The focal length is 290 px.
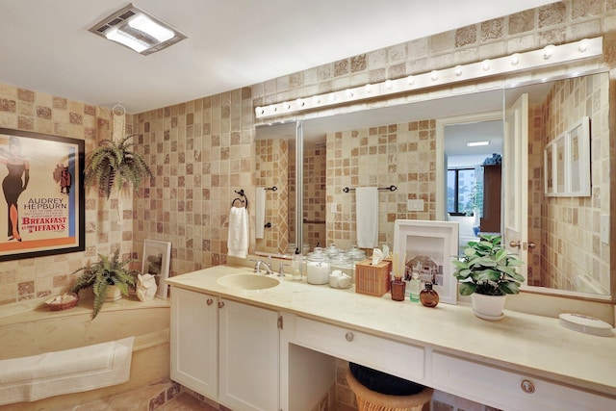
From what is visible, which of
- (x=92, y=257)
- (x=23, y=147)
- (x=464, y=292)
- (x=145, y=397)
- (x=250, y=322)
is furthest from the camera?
(x=92, y=257)

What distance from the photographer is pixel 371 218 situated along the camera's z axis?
1.80 m

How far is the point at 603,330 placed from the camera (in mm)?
1119

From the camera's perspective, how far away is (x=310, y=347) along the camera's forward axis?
54.8 inches

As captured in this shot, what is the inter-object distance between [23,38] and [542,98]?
2722mm

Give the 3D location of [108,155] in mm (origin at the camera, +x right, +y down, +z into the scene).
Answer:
(-1822, -457, 2602)

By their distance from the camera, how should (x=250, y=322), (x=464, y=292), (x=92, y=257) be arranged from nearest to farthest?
(x=464, y=292)
(x=250, y=322)
(x=92, y=257)

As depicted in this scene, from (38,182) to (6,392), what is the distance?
1560 mm

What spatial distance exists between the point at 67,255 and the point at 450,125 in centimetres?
325

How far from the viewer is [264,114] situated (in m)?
2.20

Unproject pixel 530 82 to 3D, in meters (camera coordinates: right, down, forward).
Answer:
(1.07, -0.59, 1.37)

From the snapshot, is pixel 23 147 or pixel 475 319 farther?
pixel 23 147

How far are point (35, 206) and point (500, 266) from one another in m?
3.34

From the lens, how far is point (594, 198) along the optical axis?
124 cm

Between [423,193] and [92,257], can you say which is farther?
[92,257]

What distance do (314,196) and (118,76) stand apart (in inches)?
66.2

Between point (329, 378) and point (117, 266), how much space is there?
2167 mm

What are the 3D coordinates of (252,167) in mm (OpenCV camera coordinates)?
(-445, -302, 2293)

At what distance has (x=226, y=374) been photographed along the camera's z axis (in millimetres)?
1680

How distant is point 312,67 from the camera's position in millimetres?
1998

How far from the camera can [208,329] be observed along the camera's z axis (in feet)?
5.75

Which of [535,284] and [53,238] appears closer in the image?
[535,284]

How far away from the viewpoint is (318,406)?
174cm
